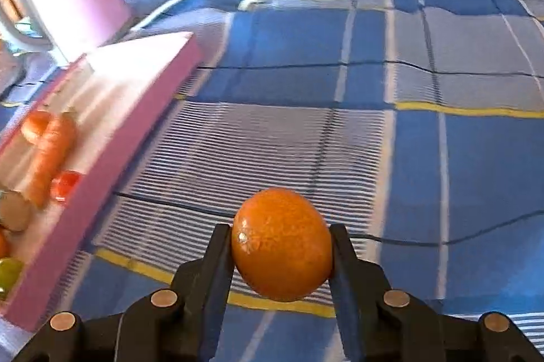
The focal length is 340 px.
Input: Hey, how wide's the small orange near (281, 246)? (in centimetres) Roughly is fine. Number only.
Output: 3
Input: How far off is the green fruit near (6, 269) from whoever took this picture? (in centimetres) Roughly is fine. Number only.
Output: 17
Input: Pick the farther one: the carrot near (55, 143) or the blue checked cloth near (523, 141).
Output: carrot
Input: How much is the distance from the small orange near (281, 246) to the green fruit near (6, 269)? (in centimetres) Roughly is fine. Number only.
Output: 20
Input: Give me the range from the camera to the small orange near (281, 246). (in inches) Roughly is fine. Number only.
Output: 4
